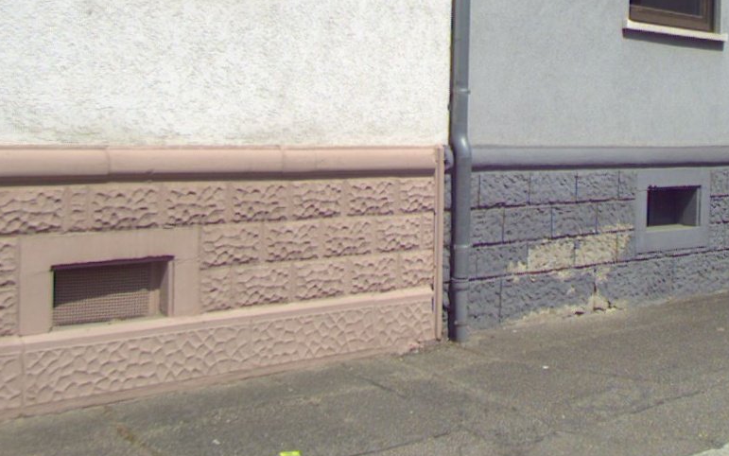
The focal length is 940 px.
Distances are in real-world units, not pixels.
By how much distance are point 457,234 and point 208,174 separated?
6.01 ft

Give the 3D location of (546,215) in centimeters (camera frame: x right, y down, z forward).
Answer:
(132, -9, 670)

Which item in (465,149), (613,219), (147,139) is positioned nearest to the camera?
(147,139)

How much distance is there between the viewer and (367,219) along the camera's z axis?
19.0 ft

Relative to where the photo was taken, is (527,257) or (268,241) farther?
(527,257)

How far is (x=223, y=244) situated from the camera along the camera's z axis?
5.22m

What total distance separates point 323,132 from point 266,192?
54 centimetres

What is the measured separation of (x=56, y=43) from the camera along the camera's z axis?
4.63 meters

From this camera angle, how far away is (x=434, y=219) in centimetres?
608

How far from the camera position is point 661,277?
7572mm

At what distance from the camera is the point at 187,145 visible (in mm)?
5051

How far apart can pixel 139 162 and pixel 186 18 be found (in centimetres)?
79

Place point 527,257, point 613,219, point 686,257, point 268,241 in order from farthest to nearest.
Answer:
point 686,257
point 613,219
point 527,257
point 268,241

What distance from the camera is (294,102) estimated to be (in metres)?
5.44

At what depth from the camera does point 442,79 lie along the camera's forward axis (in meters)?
6.08

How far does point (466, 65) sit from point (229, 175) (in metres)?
1.76

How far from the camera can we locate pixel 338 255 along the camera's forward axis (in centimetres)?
568

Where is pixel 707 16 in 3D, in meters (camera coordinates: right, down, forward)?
(3.00, -1.76, 7.90)

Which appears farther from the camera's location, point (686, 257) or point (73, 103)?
point (686, 257)

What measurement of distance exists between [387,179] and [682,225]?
124 inches

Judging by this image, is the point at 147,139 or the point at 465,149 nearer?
the point at 147,139

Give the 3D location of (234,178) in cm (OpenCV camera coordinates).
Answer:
(-71, -27, 523)

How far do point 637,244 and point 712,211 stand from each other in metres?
1.07
